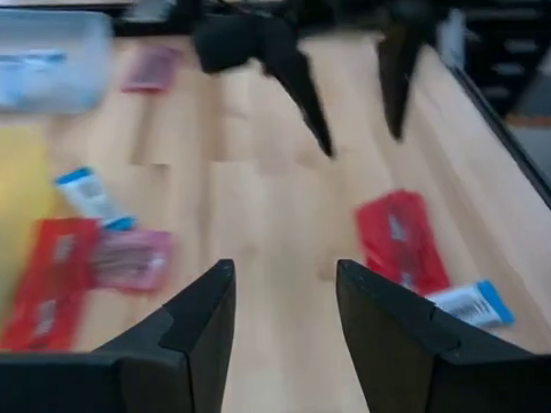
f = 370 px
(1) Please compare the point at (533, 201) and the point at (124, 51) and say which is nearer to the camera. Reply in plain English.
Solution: Looking at the point at (533, 201) and the point at (124, 51), the camera sits closer to the point at (533, 201).
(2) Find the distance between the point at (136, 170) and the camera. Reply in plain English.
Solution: The range from the camera to the point at (136, 170) is 0.367 m.
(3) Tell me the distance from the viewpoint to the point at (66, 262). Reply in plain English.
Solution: The estimated depth of the point at (66, 262) from the camera is 0.286 m.
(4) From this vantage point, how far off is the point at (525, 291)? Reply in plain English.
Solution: The point at (525, 291) is at a depth of 0.304 m.
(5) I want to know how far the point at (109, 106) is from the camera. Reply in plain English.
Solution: The camera sees the point at (109, 106) at a depth of 0.433 m.
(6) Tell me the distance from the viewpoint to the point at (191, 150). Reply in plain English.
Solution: The camera is separated from the point at (191, 150) by 0.391 m.
